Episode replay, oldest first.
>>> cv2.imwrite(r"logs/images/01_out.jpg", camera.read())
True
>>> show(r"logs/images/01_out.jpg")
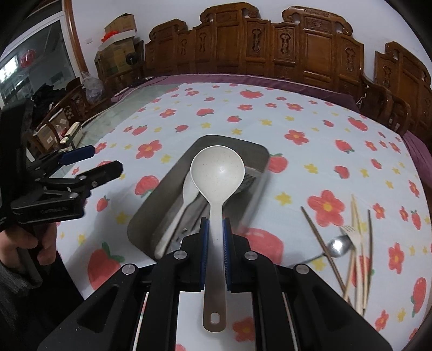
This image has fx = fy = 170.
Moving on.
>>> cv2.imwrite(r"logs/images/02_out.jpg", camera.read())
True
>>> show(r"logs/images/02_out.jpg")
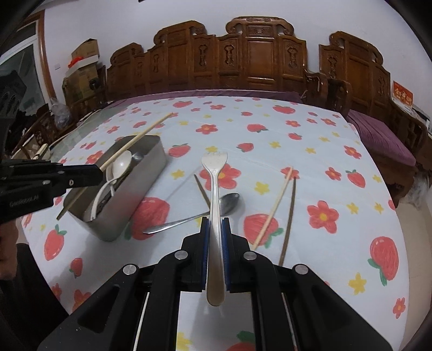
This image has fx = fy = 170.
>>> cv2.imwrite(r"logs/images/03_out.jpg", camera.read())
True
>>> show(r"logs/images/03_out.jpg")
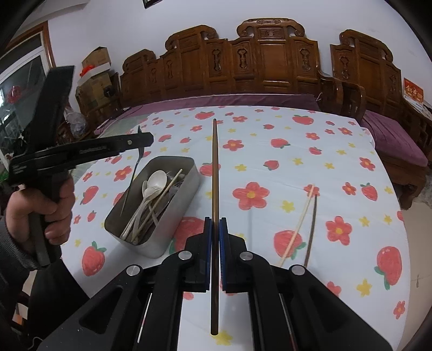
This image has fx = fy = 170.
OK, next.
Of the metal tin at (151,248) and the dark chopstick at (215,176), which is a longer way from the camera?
the metal tin
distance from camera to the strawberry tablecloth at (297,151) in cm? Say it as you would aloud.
thirty-eight centimetres
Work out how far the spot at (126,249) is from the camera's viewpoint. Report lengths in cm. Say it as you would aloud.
twenty-seven centimetres
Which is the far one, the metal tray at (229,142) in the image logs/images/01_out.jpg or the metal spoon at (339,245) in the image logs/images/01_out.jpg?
the metal tray
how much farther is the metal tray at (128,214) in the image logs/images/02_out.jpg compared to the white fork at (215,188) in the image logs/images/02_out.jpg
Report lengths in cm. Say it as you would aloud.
eight centimetres
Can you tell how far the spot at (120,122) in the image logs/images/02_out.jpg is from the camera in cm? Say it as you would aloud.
fifty-six centimetres
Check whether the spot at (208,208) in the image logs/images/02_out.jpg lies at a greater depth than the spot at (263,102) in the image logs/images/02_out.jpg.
nope
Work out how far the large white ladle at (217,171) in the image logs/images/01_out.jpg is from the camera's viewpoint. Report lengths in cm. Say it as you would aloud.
sixteen centimetres
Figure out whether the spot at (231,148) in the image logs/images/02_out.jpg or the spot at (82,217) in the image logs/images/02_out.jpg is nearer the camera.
the spot at (82,217) in the image logs/images/02_out.jpg
